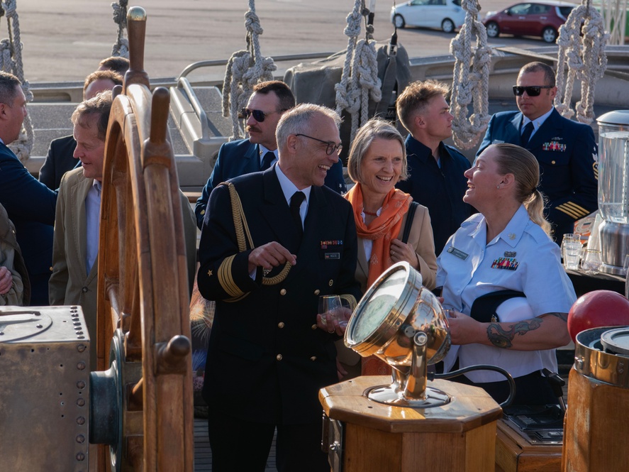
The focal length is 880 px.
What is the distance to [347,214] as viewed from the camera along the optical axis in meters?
2.89

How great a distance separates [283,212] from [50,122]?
4.98m

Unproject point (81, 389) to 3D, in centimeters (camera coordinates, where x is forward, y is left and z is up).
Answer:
(164, 43, -28)

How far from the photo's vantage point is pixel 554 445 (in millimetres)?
2125

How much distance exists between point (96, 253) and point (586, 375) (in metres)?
1.81

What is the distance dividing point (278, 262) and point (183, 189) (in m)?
3.81

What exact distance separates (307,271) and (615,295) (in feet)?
3.42

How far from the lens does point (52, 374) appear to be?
162cm

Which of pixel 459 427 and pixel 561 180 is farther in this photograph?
pixel 561 180

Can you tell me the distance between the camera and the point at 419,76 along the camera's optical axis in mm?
8349

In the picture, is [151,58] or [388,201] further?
[151,58]

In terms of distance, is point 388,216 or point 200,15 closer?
point 388,216

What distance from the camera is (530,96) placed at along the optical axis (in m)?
4.76

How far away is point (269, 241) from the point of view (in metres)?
2.76

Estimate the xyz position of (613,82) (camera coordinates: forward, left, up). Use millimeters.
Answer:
(8693, -2928, 1499)

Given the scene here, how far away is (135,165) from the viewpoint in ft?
4.56

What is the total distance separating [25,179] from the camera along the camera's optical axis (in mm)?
3332

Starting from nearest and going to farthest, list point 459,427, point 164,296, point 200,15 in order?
point 164,296, point 459,427, point 200,15

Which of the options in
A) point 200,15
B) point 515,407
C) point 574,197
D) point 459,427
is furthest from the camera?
point 200,15

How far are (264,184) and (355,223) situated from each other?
416 millimetres

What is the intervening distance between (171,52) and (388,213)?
52.6ft

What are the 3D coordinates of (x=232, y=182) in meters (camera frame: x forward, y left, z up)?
(2.80, 0.26, 0.17)

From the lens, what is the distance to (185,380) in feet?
4.28
